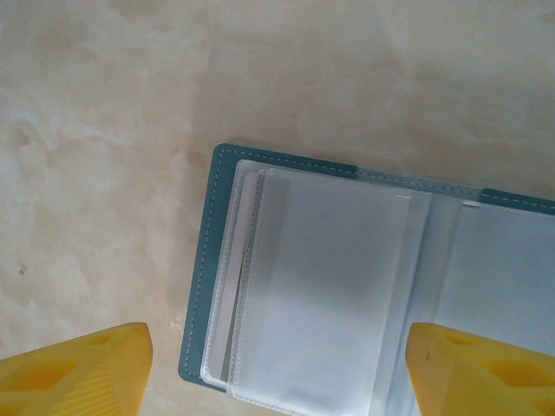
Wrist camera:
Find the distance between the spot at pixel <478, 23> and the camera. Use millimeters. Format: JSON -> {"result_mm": 121}
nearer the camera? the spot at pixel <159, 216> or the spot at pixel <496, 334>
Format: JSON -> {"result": "spot at pixel <496, 334>"}
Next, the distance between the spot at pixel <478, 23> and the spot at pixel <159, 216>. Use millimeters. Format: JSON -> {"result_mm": 147}
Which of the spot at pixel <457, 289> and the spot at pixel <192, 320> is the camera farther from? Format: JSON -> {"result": "spot at pixel <192, 320>"}
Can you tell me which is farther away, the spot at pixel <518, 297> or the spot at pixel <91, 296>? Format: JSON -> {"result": "spot at pixel <91, 296>"}
